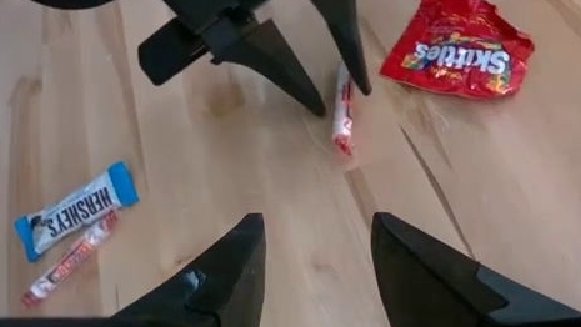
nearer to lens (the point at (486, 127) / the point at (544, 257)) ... The point at (544, 257).
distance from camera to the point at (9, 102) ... 14.8 inches.
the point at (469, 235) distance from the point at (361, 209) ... 2.3 inches.
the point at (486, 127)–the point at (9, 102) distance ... 15.8 inches.
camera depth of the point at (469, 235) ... 8.5 inches.
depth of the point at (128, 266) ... 10.6 inches.
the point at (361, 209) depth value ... 9.4 inches.
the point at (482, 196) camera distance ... 8.7 inches.
